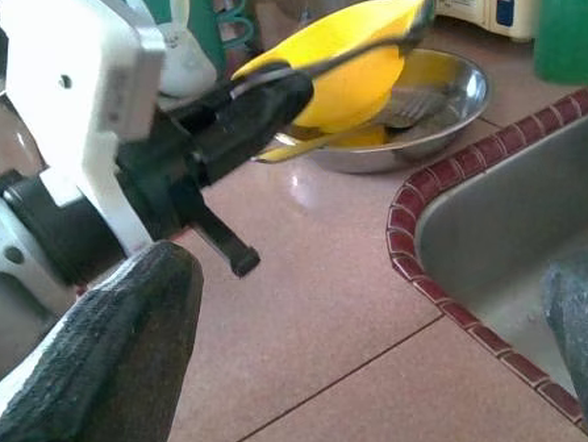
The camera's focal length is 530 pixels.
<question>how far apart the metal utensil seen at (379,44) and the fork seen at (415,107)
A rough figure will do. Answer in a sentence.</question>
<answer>A straight line from the metal utensil seen at (379,44) to the fork seen at (415,107) would be 0.10 m long.</answer>
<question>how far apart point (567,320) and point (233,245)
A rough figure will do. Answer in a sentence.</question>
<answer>A straight line from point (567,320) to point (233,245) would be 0.14 m long.</answer>
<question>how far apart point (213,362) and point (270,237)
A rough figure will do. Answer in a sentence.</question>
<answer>A straight line from point (213,362) to point (270,237) would be 0.09 m long.</answer>
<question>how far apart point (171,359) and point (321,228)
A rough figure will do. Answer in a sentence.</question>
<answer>A straight line from point (171,359) to point (321,228) would be 0.22 m long.</answer>
